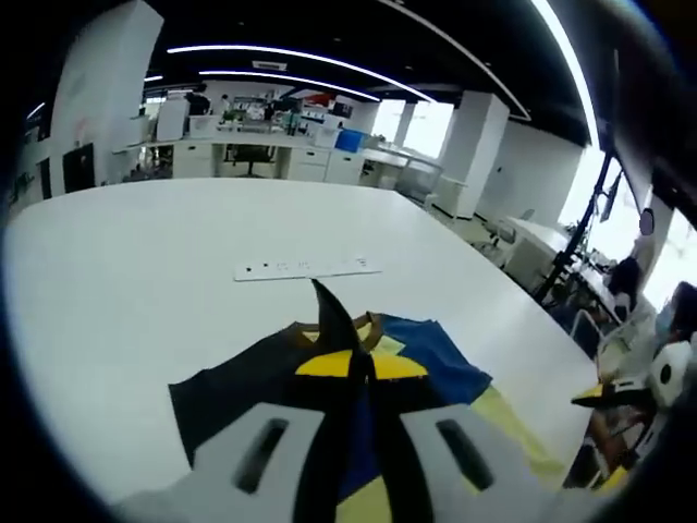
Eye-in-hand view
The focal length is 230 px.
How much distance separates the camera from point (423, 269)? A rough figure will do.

around 53 centimetres

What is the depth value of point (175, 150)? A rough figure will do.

around 134 centimetres

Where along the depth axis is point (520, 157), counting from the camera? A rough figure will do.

around 367 centimetres

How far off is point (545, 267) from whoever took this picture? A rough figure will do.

around 191 centimetres

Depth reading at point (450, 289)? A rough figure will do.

around 49 centimetres

